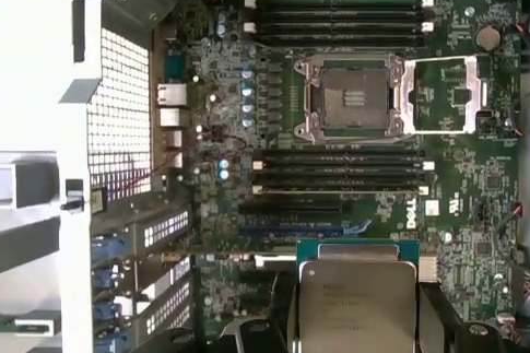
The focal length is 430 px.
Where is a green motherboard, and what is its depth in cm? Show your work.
Position in the image: (351, 112)
Opposite edges: (195, 167), (516, 147)
Span in pixels = sqrt((516 - 195)^2 + (167 - 147)^2) = 322 px
Real span: about 28.0 cm
Depth = focal length * real span / span in pixels = 430 * 28.0 / 322 = 37.4 cm
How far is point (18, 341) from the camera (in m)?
0.407
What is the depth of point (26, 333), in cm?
37.9
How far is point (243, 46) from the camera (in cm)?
37.2
